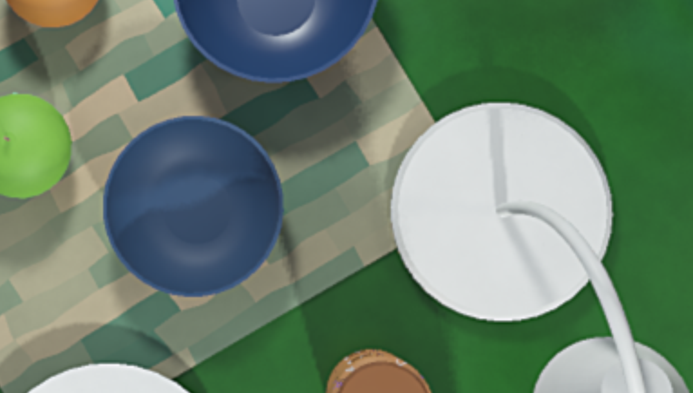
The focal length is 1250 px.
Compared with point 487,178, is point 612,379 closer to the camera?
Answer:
yes
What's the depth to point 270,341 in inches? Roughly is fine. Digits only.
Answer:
39
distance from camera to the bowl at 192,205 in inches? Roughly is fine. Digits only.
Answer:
39
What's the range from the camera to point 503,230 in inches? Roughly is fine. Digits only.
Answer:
39
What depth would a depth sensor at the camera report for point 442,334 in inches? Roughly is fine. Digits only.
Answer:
39
